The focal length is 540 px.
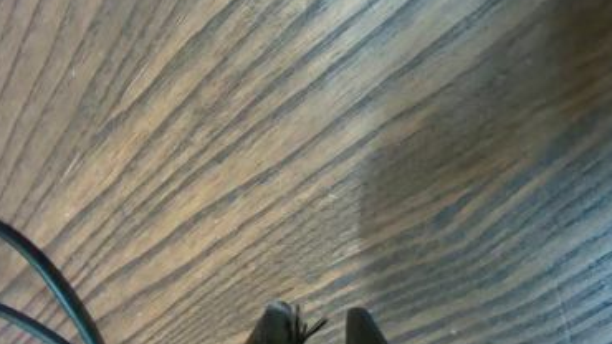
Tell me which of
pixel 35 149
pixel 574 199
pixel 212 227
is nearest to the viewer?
pixel 574 199

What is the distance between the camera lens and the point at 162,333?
0.578ft

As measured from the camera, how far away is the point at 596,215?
0.102 metres

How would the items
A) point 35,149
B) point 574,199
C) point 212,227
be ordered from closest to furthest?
point 574,199 → point 212,227 → point 35,149

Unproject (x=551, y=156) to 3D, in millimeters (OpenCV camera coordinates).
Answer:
(48, -3, 102)

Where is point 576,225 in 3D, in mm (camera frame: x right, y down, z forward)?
(54, 11, 105)

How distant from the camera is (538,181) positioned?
10.5cm

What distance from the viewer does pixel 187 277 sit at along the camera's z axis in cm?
16.1

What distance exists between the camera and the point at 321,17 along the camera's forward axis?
0.369 feet

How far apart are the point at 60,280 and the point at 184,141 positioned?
8.5cm

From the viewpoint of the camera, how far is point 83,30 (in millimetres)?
144

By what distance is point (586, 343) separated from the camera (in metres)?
0.113

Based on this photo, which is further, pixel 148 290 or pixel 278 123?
pixel 148 290

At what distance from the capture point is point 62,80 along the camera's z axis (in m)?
0.155

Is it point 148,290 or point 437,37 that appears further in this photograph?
point 148,290

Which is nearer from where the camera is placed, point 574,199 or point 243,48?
point 574,199

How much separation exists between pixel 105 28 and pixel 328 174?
71 millimetres

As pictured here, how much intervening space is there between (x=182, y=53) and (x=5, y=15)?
0.063 metres

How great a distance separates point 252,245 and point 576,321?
0.260 feet

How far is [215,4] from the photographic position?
0.123 meters

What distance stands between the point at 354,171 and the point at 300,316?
0.157ft

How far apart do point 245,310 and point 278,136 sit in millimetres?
56

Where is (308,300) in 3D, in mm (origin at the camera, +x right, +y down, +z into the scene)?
(1, 33, 143)
